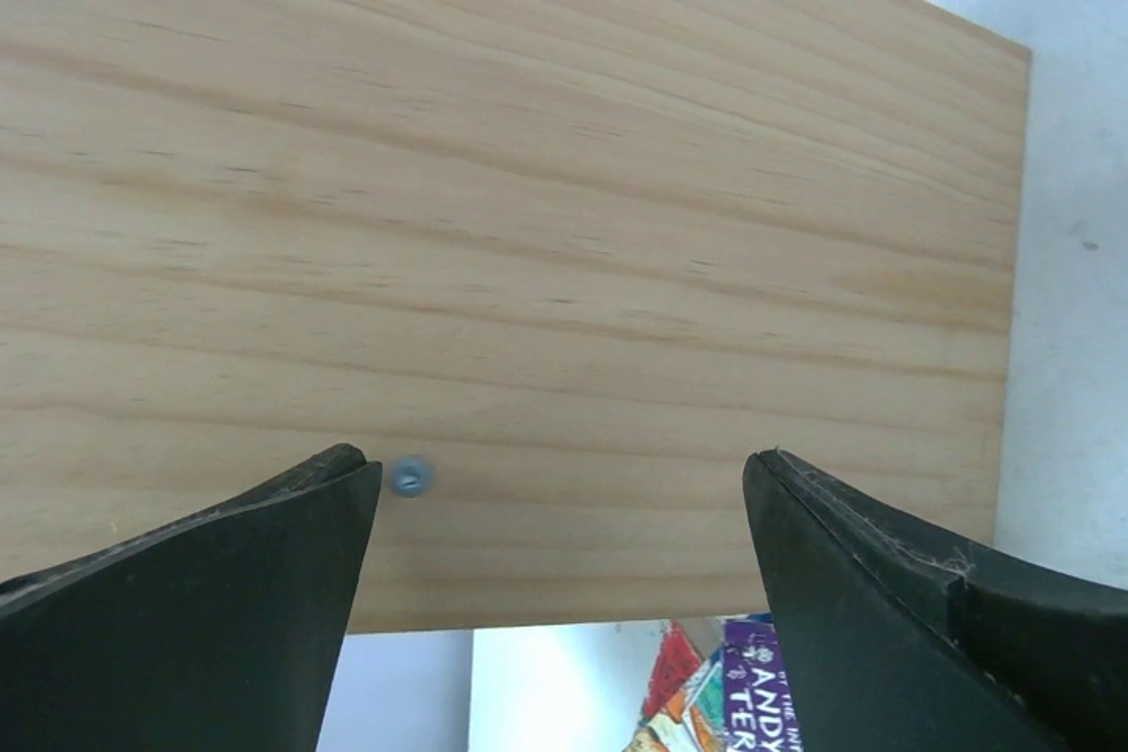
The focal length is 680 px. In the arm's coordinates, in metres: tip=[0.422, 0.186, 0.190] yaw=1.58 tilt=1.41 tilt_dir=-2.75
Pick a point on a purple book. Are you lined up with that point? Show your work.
Purple book: at (759, 704)
Where the gripper would land if it went straight down: (1069, 493)
Error right in the image ≈ -0.093 m
Error up in the image ≈ -0.073 m
Image right, in the arm's axes = (cos(yaw), sin(yaw)) = (cos(1.58), sin(1.58)) = (-0.009, 1.000)
Image up, in the arm's axes = (-sin(yaw), cos(yaw)) = (-1.000, -0.009)
Move = error right * image right + error up * image up = -0.093 * (-0.009, 1.000) + (-0.073) * (-1.000, -0.009) = (0.074, -0.092) m
New position = tip + move = (0.422, 0.186) + (0.074, -0.092) = (0.496, 0.094) m
Distance to move = sqrt(0.074^2 + (-0.092)^2) = 0.118 m
Lined up (within 0.02 m)? 0.118 >= 0.02, so no
